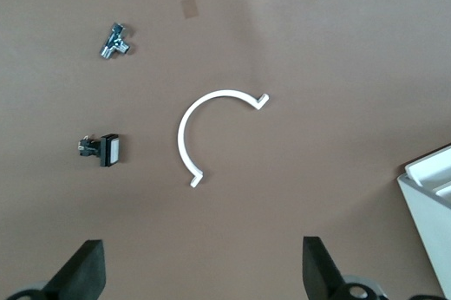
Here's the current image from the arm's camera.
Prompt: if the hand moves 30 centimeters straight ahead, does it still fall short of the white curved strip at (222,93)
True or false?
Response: True

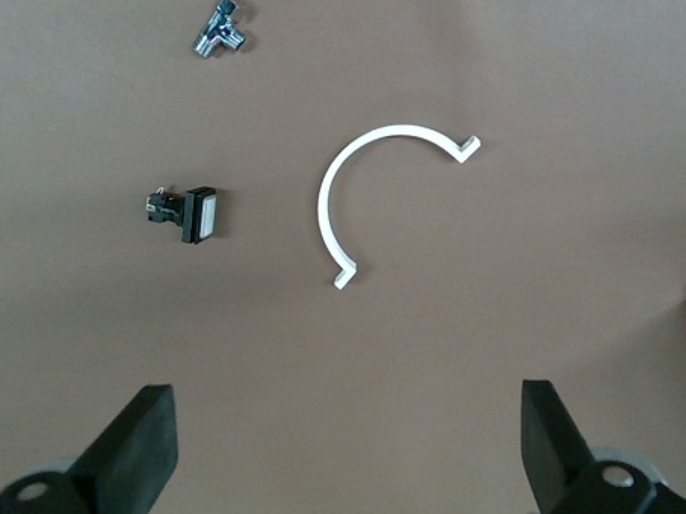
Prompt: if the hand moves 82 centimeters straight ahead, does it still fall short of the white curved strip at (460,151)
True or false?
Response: False

